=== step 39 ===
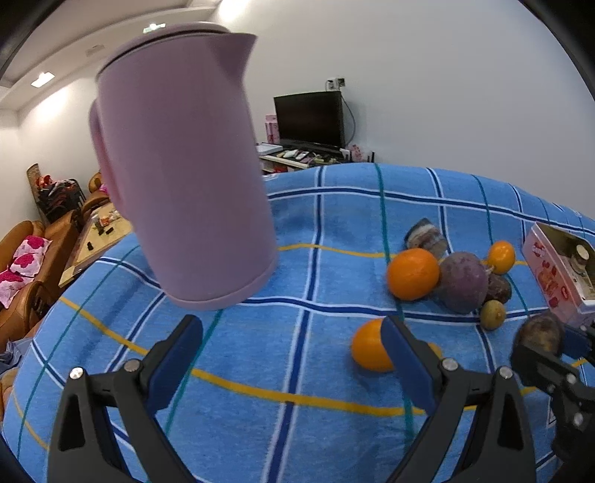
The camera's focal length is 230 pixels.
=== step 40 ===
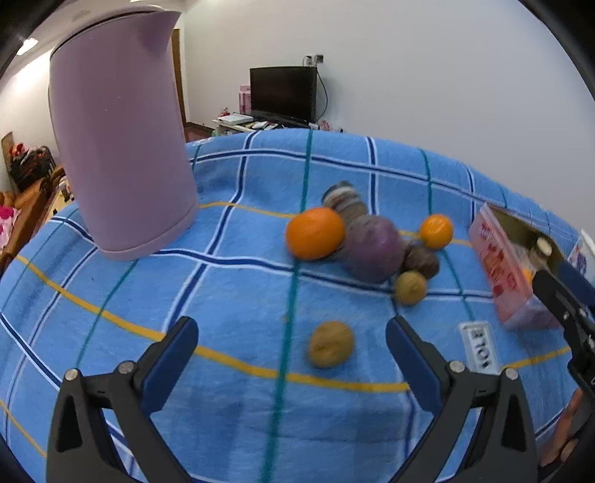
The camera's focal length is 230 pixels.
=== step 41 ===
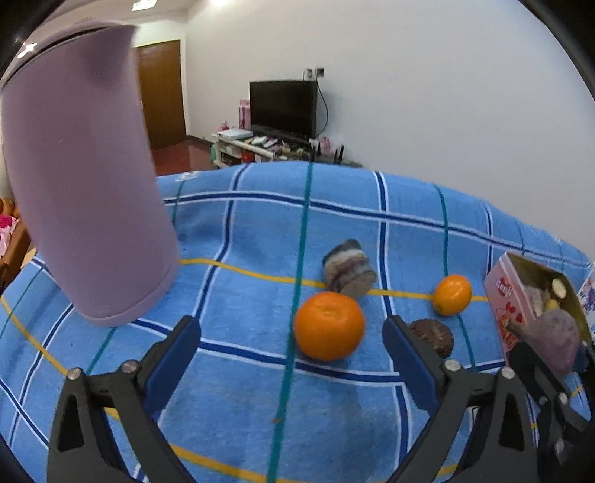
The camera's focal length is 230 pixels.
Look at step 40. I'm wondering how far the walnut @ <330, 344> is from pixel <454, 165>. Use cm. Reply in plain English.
Just about 30.3 centimeters.
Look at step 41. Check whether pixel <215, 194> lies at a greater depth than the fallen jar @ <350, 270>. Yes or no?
Yes
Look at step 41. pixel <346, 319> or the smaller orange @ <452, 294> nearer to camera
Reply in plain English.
Pixel <346, 319> sits closer.
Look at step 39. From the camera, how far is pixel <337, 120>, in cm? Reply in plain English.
That's 140.7 centimeters.
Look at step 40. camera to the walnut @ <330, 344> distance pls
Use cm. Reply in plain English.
That's 12.0 centimeters.
